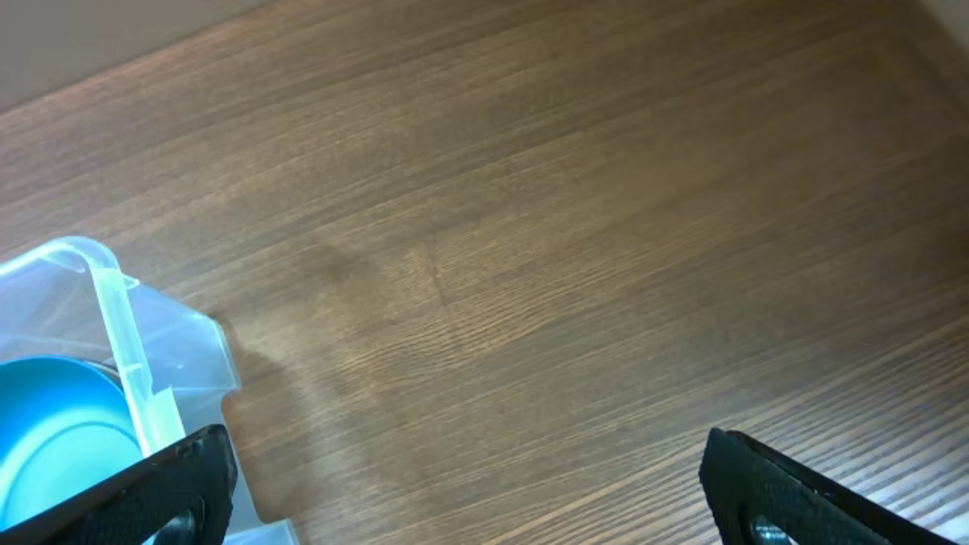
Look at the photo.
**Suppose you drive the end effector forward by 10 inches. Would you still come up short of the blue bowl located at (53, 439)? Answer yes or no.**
no

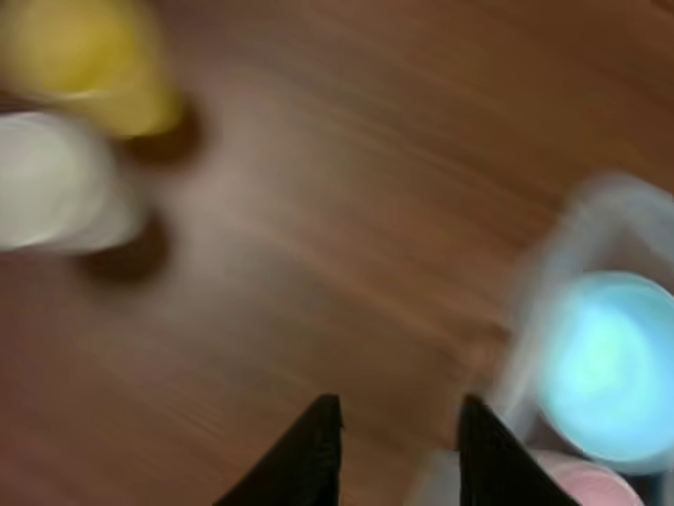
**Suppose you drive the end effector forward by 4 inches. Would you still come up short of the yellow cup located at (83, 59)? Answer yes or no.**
yes

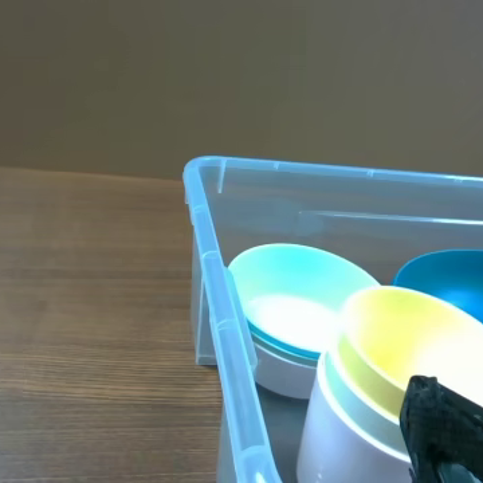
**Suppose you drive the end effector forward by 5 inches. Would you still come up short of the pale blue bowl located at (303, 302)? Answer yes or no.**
yes

